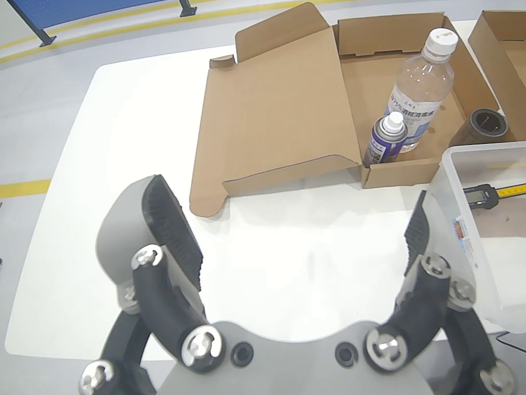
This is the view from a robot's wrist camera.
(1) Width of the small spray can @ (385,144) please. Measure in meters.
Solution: 0.042
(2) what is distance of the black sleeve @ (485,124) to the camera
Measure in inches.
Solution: 13.6
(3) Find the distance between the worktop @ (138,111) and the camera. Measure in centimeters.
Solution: 50.3
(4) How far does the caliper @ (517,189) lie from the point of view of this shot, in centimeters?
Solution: 35.0
